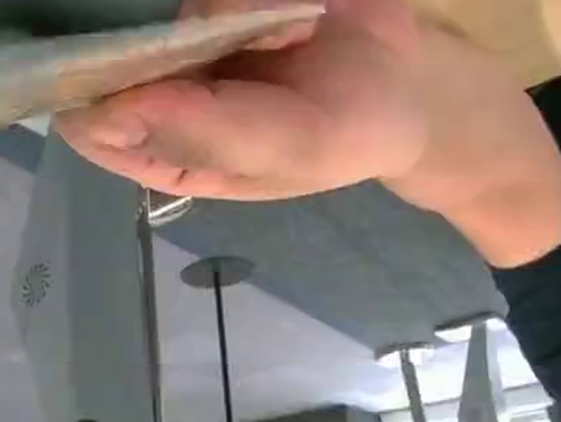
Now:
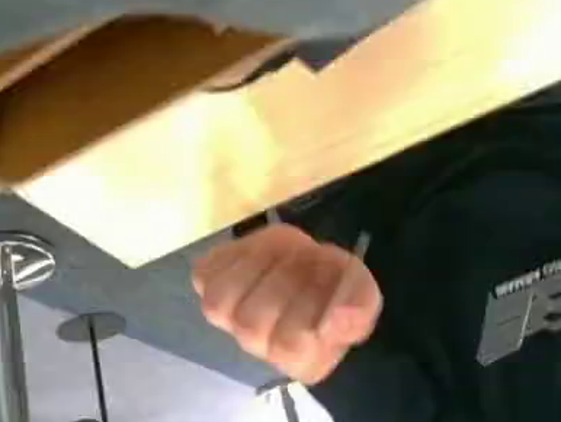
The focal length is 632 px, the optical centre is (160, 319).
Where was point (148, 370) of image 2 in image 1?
[271, 322]
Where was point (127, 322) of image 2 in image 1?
[255, 267]
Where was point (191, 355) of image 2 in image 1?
[313, 310]
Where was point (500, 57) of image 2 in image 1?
out of view
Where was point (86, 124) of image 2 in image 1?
out of view
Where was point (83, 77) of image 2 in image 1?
out of view
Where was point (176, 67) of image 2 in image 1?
out of view
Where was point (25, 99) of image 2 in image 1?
out of view
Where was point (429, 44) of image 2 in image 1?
out of view
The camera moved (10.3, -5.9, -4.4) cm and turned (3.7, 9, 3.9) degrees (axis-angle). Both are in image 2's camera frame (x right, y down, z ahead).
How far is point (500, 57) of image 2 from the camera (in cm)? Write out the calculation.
In image 1: out of view, so can't triangulate
Depth by eye ≈ 43.1 cm
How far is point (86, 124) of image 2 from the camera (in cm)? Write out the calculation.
In image 1: out of view, so can't triangulate
Depth by eye ≈ 21.3 cm
